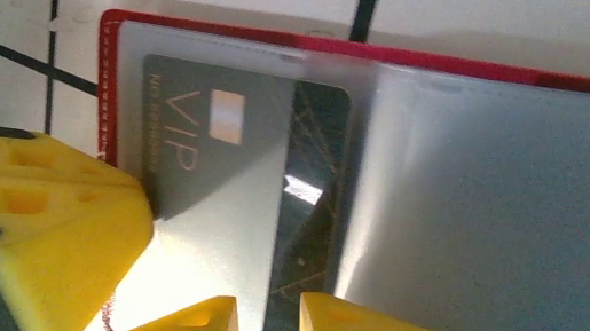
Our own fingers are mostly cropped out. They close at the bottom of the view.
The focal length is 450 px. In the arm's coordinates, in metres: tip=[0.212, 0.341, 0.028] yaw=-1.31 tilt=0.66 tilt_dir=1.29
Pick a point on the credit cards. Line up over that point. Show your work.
Credit cards: at (235, 203)
Going straight down, the gripper lands at: (289, 301)
Gap right in the picture: about -0.013 m
Gap up in the picture: about 0.021 m
Picture right, in the arm's axes = (cos(yaw), sin(yaw)) = (cos(-1.31), sin(-1.31)) = (0.258, -0.966)
Picture up, in the arm's axes = (-sin(yaw), cos(yaw)) = (0.966, 0.258)
Move = gap right * picture right + gap up * picture up = -0.013 * (0.258, -0.966) + 0.021 * (0.966, 0.258) = (0.017, 0.018) m
Target = tip + move = (0.212, 0.341) + (0.017, 0.018) = (0.229, 0.359) m
Length of the move = sqrt(0.017^2 + 0.018^2) = 0.025 m
Lined up to begin with (within 0.02 m)? 0.025 >= 0.02, so no
